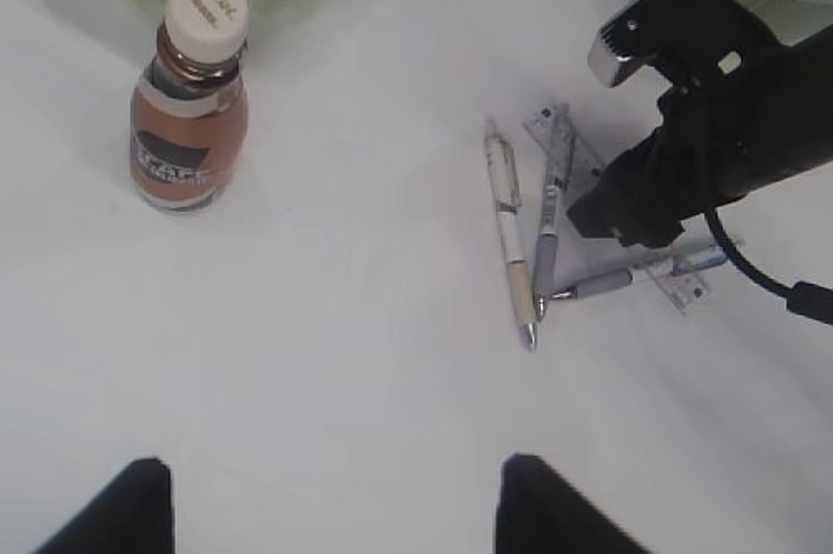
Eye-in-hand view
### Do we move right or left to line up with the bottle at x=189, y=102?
Left

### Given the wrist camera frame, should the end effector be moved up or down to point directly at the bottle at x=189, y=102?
Up

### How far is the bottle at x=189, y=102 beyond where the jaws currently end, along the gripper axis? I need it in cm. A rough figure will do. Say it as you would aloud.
Twenty-six centimetres

